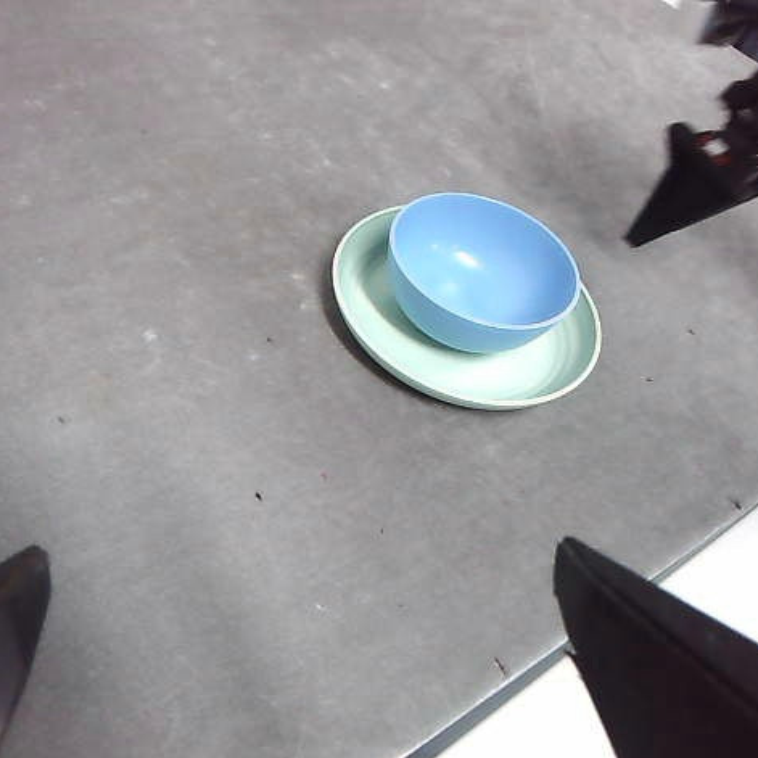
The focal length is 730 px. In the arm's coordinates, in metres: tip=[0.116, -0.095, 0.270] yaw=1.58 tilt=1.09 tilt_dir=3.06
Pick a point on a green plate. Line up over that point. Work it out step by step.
Green plate: pixel (535, 374)
Going straight down, the gripper lands: below the picture
Gap right in the picture: about 0.202 m
Gap up in the picture: about 0.289 m
Picture right, in the arm's axes = (cos(yaw), sin(yaw)) = (cos(1.58), sin(1.58)) = (-0.009, 1.000)
Picture up, in the arm's axes = (-sin(yaw), cos(yaw)) = (-1.000, -0.009)
Move = gap right * picture right + gap up * picture up = 0.202 * (-0.009, 1.000) + 0.289 * (-1.000, -0.009) = (-0.291, 0.199) m
Goal = tip + move = (0.116, -0.095) + (-0.291, 0.199) = (-0.175, 0.104) m
Distance to move = sqrt((-0.291)^2 + 0.199^2) = 0.353 m
Lined up to begin with (within 0.02 m)? 0.353 >= 0.02, so no
